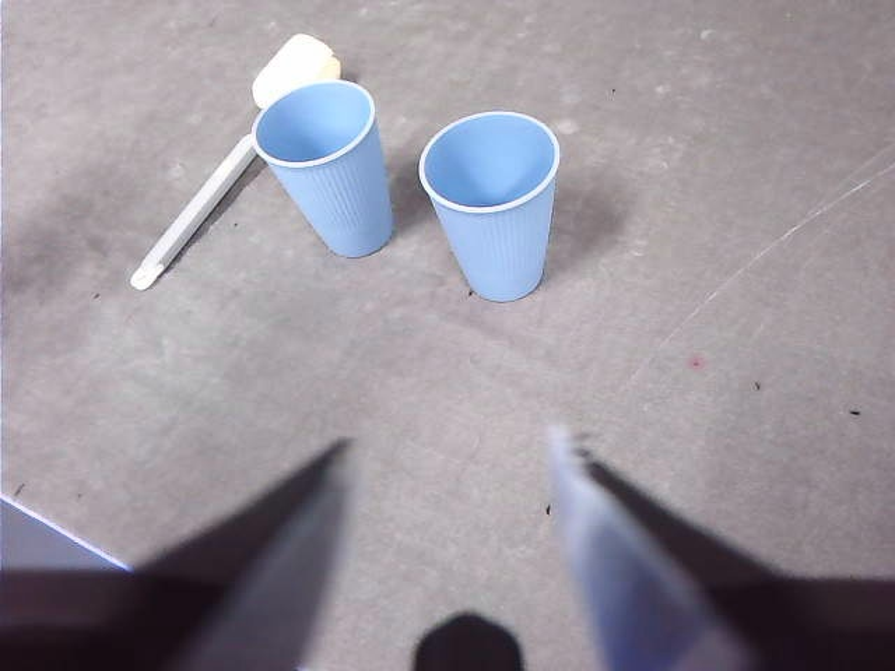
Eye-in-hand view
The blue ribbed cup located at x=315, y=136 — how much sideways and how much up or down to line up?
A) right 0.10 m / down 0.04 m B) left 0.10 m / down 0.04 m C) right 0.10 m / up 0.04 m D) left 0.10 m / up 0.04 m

D

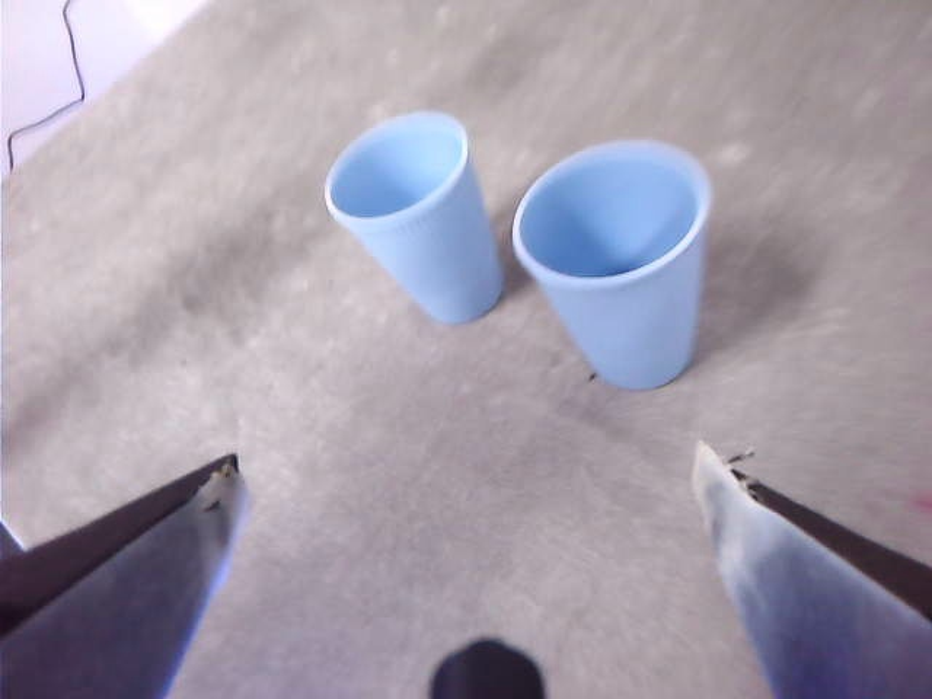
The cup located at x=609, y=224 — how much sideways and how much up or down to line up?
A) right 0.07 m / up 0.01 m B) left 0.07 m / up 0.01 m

A

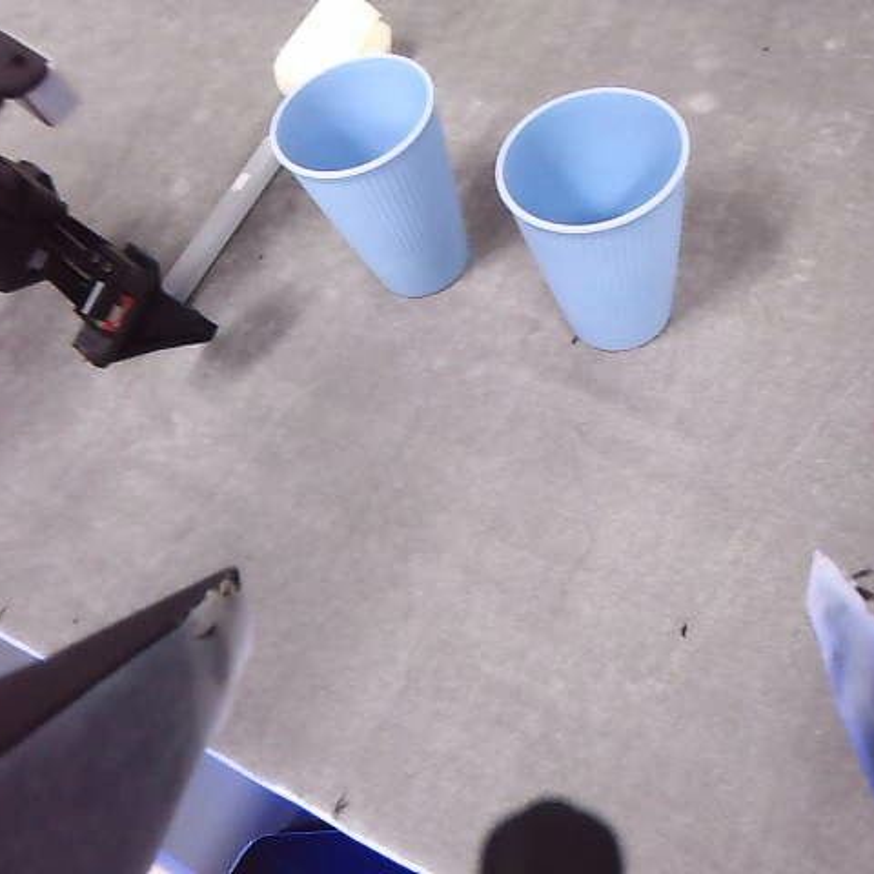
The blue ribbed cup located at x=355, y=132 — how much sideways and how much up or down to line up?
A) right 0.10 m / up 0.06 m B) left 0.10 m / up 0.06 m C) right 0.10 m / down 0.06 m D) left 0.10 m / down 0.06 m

B

